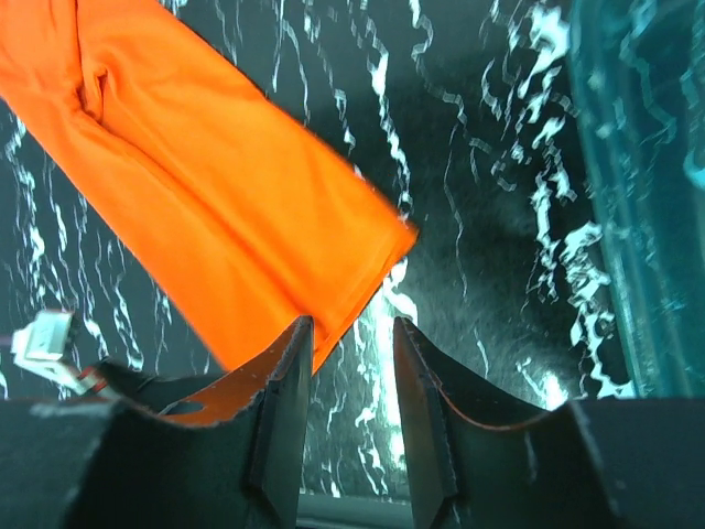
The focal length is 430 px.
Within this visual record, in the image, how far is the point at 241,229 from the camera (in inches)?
15.60

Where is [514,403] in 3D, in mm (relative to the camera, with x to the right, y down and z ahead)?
(28, 24, 76)

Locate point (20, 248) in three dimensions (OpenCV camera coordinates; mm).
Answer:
(-440, -27, 557)

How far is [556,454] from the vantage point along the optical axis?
0.121 feet

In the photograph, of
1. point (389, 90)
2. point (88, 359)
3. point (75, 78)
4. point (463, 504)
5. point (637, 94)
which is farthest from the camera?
point (88, 359)

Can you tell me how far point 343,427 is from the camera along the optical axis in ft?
1.271

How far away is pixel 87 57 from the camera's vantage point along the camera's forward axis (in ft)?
1.500

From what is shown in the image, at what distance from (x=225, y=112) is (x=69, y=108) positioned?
0.681ft

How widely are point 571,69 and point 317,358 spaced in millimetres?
296

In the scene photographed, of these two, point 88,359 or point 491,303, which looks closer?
point 491,303

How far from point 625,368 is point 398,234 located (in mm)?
187

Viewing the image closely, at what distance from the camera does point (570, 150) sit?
296mm

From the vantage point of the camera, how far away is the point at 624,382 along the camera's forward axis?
0.967 ft

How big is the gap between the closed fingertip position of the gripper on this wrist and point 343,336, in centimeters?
23.3

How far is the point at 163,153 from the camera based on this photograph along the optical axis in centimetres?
42.8

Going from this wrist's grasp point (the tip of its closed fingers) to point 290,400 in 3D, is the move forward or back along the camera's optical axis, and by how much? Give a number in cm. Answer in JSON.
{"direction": "back", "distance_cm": 5.0}

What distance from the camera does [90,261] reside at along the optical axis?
1.652 ft

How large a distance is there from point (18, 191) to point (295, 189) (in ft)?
1.385

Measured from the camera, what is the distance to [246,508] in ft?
0.225

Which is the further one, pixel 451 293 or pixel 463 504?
pixel 451 293

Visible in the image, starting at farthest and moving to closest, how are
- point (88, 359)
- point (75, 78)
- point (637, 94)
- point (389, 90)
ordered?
point (88, 359) → point (75, 78) → point (389, 90) → point (637, 94)

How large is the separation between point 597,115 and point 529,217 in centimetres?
8.0

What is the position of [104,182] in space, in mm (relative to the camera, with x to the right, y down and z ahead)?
(-274, -94, 464)

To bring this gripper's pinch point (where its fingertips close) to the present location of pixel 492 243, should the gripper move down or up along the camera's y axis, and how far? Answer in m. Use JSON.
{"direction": "up", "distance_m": 0.039}

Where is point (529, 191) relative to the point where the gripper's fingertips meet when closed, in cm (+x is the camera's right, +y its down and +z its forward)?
(12.5, -7.5, 15.9)

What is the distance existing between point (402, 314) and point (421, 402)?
0.270 m

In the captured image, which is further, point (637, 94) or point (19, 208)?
point (19, 208)
